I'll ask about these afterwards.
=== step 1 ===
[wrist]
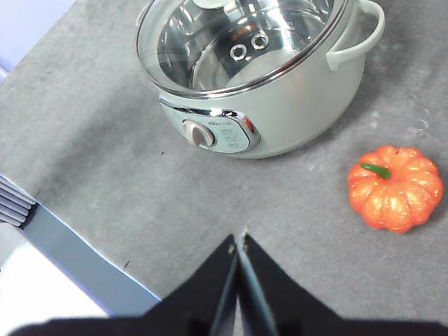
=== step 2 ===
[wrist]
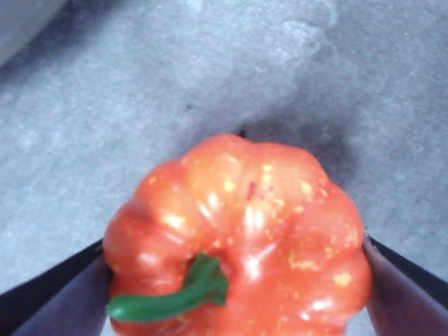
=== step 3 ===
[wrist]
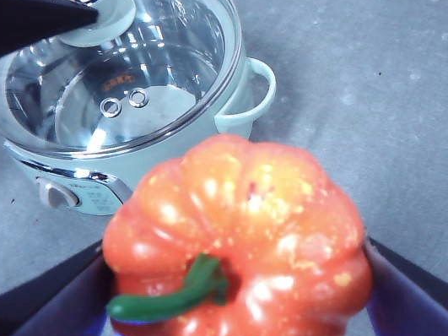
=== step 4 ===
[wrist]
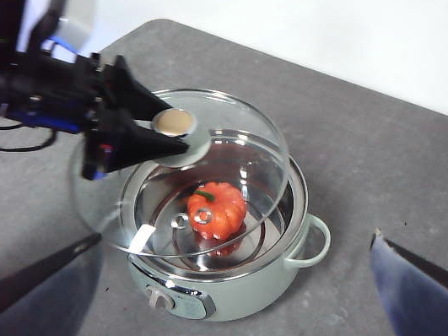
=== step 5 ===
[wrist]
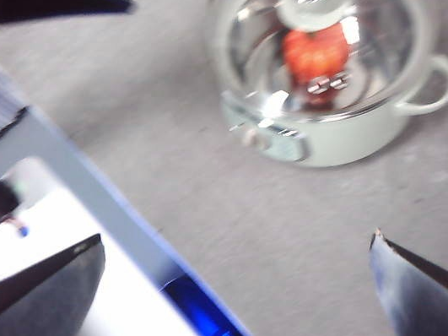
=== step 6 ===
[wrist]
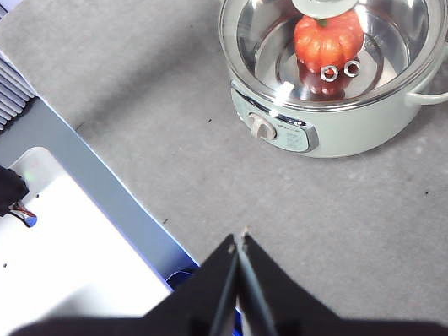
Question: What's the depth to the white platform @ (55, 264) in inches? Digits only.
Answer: 20.7

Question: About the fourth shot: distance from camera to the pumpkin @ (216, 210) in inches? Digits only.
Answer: 19.5

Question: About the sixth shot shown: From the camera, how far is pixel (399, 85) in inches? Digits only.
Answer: 14.2

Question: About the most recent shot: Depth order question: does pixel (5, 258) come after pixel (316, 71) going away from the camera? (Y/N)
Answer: Y.

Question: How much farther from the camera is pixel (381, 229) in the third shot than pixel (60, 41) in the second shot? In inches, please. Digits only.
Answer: 8.5

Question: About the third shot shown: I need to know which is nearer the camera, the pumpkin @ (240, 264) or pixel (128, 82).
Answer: pumpkin @ (240, 264)

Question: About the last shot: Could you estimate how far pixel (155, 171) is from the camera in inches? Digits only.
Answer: 21.6

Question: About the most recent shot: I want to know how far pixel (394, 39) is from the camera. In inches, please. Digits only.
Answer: 18.5

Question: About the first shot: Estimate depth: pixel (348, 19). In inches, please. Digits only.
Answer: 14.1

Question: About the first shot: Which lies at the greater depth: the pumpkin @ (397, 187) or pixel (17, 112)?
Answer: pixel (17, 112)

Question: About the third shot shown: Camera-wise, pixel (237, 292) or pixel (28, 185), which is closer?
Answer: pixel (237, 292)

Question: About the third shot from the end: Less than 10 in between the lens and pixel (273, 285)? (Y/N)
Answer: N.

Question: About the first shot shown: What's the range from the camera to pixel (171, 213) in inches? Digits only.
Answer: 19.0

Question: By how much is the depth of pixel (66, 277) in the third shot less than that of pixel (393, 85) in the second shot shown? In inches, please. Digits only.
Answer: 2.0

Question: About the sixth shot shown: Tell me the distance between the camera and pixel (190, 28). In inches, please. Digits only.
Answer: 24.9

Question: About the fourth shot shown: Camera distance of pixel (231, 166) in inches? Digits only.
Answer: 21.9

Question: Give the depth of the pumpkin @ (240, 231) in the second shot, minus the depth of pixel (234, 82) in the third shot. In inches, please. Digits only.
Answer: -9.1

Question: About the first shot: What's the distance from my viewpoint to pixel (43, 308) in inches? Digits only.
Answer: 18.9

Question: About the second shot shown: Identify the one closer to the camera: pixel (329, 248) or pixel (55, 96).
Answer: pixel (329, 248)

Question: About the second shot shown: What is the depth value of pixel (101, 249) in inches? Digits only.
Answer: 4.6

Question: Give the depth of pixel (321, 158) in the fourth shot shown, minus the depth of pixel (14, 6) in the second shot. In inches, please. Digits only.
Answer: 22.5

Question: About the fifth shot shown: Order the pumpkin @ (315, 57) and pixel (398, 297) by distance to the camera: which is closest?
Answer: pixel (398, 297)

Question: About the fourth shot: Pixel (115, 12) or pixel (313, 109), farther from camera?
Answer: pixel (115, 12)

